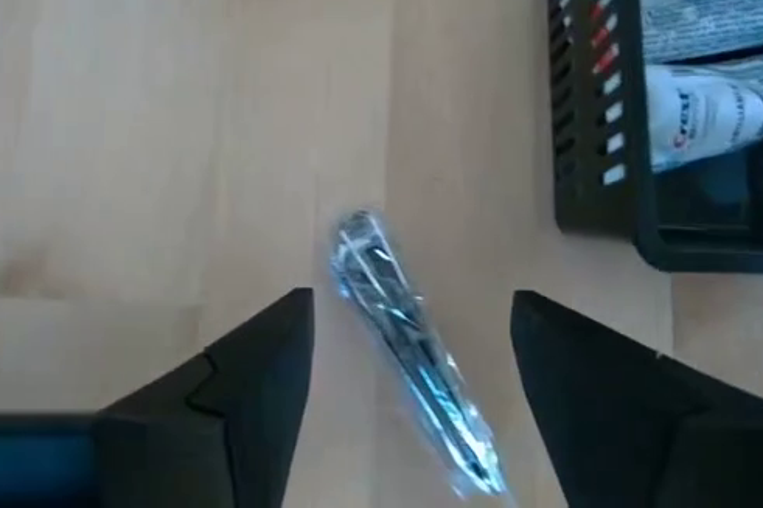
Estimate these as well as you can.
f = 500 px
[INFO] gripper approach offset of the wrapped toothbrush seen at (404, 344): 0.9 cm
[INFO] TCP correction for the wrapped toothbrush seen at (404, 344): left 0.2 cm, down 1.4 cm
